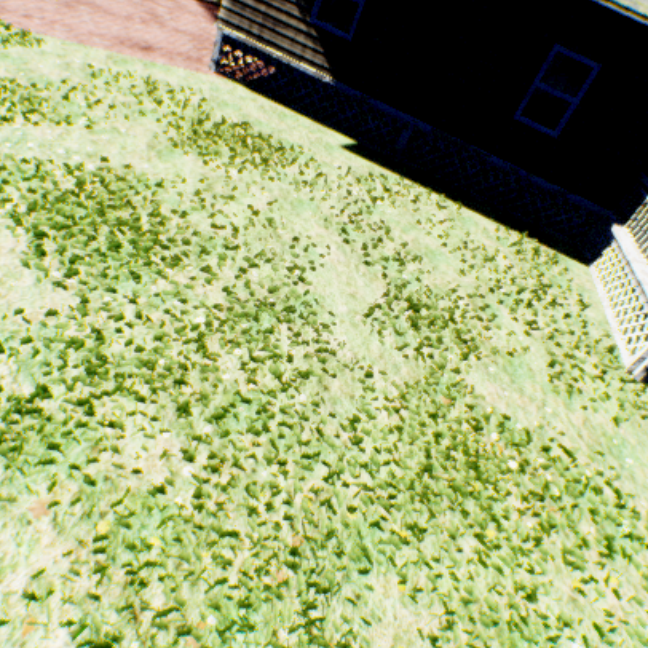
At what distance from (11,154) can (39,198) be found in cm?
95

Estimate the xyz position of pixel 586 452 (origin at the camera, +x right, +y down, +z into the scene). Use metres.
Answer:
(3.08, 1.49, 6.03)

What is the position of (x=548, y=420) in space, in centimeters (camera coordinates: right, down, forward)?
(273, 115, 624)

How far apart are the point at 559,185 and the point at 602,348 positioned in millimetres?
4702

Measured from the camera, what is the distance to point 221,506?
388cm

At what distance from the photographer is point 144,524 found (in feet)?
11.9

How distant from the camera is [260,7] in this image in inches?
437

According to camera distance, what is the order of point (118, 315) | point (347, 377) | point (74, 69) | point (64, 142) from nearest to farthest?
point (118, 315), point (347, 377), point (64, 142), point (74, 69)

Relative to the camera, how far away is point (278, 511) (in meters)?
4.07

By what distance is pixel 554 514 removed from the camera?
5015mm

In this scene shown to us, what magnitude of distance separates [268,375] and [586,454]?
152 inches

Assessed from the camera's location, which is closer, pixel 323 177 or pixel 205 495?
pixel 205 495

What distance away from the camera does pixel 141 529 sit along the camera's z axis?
361cm

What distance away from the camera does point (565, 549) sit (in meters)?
4.76

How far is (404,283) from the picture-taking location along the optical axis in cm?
745

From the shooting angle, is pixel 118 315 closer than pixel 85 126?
Yes

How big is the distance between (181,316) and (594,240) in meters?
10.3

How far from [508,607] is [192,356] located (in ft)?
11.2

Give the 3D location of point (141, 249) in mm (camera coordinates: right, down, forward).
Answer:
(-2068, -861, 5803)

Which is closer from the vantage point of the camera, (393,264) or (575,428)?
(575,428)

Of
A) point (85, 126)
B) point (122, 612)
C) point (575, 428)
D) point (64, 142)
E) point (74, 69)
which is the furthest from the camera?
point (74, 69)

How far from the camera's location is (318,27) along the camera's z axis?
1099 cm

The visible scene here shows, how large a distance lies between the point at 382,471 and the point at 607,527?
247cm
